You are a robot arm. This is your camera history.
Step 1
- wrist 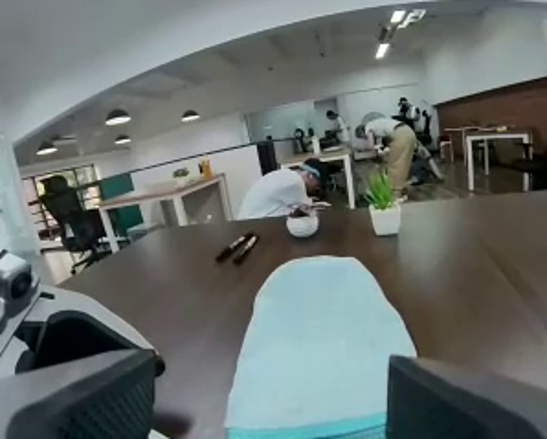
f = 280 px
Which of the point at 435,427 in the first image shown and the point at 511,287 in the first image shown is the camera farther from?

It would be the point at 511,287 in the first image shown.

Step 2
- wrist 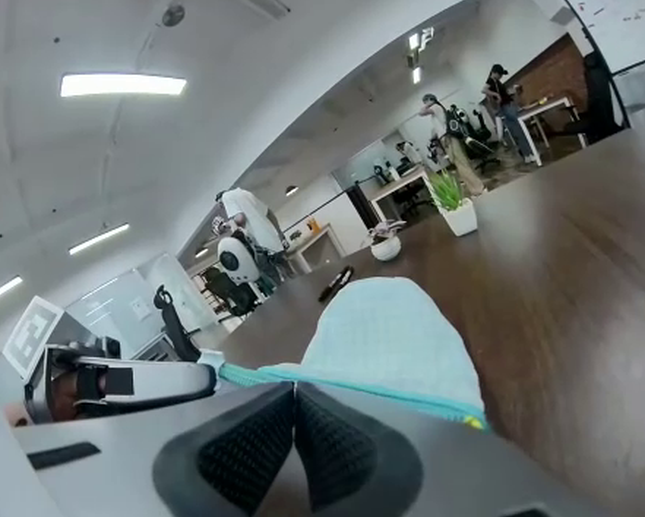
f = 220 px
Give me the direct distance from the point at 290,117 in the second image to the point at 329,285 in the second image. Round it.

About 9 feet.

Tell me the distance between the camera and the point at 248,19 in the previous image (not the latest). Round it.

Its depth is about 8 feet.

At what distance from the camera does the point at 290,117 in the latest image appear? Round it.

8 feet from the camera.

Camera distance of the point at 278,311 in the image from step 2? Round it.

2 feet or so.

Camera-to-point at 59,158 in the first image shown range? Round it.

The camera is 16 feet from the point at 59,158 in the first image shown.

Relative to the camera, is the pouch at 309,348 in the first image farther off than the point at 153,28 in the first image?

No.

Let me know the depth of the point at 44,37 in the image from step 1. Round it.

I'd estimate 9 feet.

